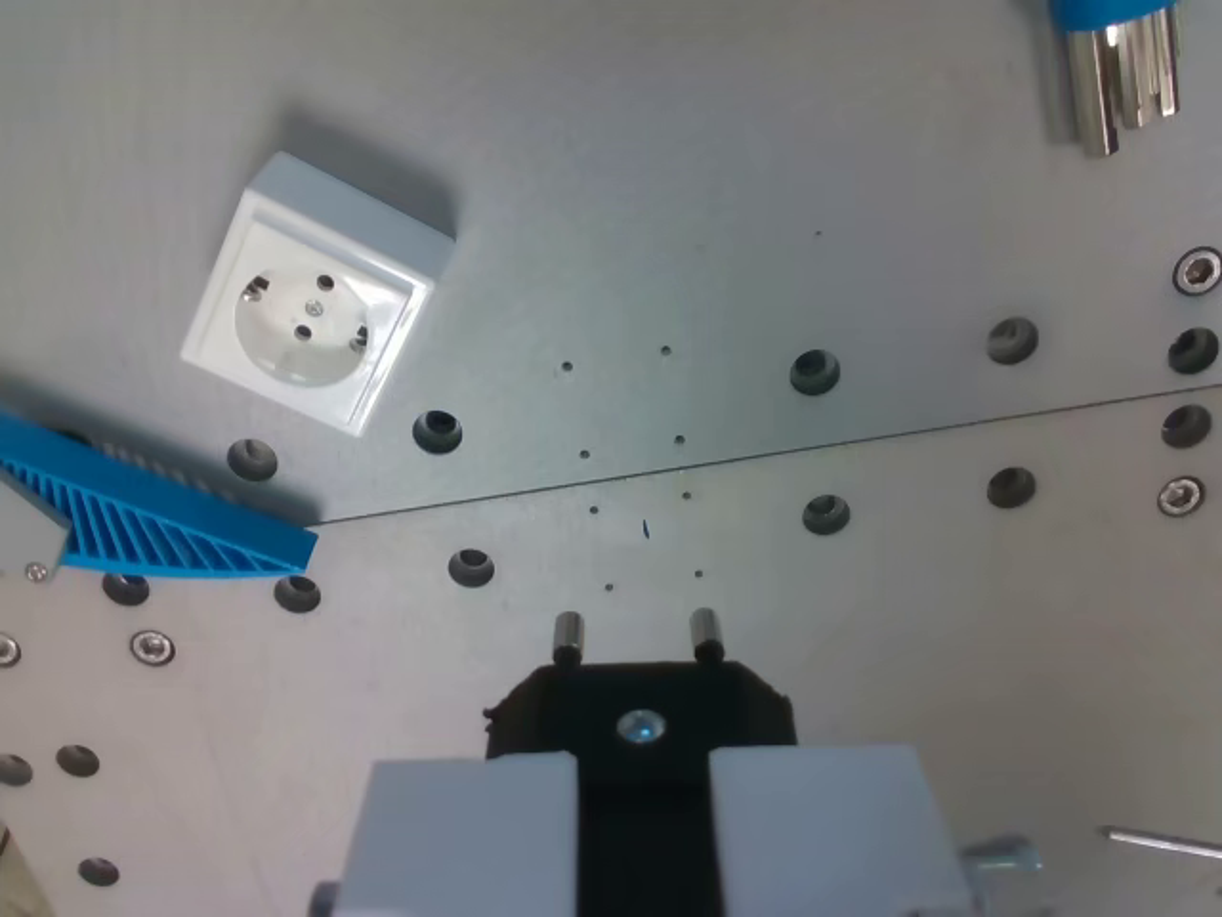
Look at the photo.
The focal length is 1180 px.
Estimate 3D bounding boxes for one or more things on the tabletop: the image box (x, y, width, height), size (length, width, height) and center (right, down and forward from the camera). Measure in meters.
metal rod: [1113, 17, 38, 113], [0.032, 0.009, 0.015], [0.158, -0.118, 0.370] m
white power socket: [181, 153, 273, 283], [0.059, 0.059, 0.051], [-0.091, -0.054, 0.377] m

